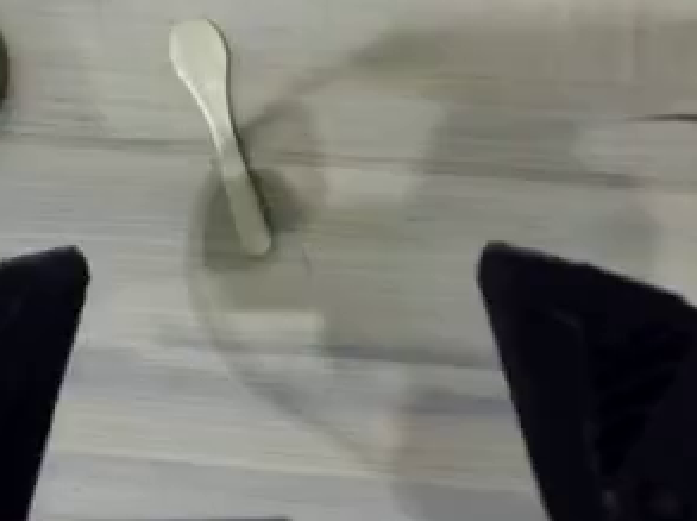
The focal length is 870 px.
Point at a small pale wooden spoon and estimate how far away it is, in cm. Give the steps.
Location: (198, 48)
Endpoints: (191, 23), (249, 254)
Size in the image = sqrt((249 - 191)^2 + (254 - 23)^2) = 238 px
Real size ≈ 10.8 cm
Depth = focal length * real size / size in the image = 870 * 10.8 / 238 = 39.5 cm
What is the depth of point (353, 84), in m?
0.392
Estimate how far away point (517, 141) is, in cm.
39.1
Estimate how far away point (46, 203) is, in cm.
40.6
